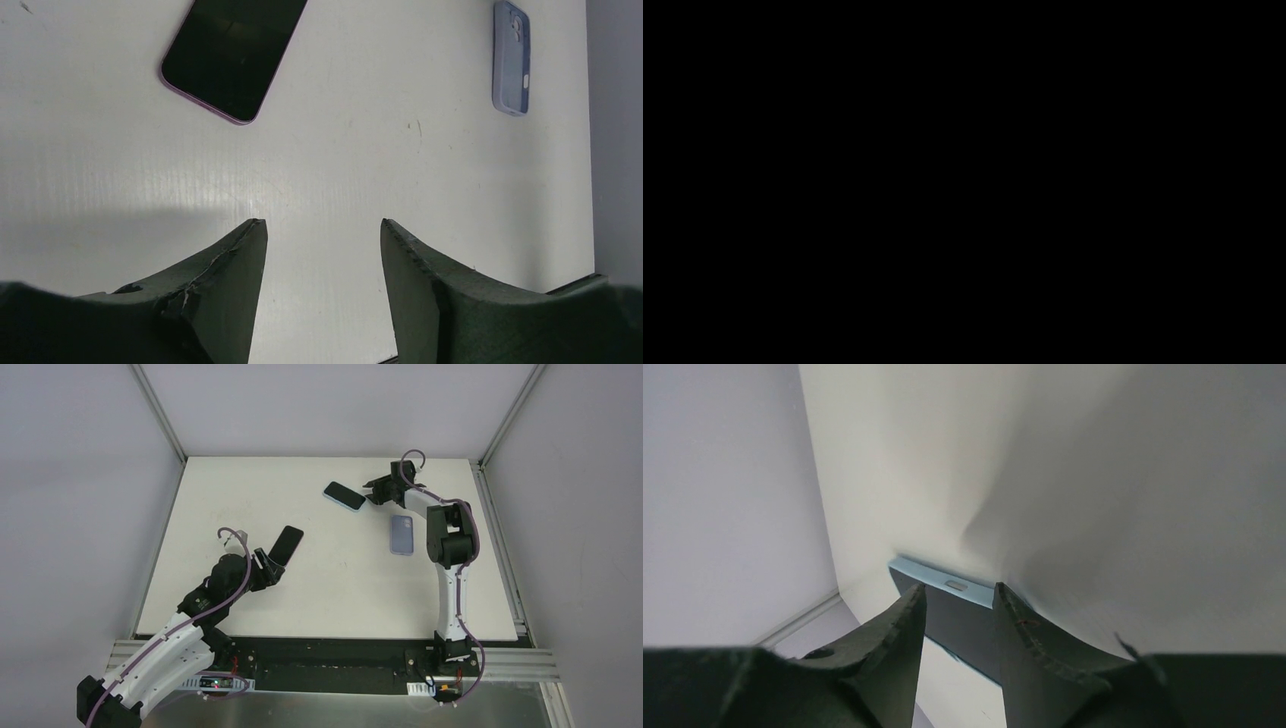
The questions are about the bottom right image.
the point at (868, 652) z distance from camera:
3 inches
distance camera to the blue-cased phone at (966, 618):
8 inches
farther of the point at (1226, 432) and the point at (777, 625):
The point at (777, 625)
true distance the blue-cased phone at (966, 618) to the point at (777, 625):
27 inches
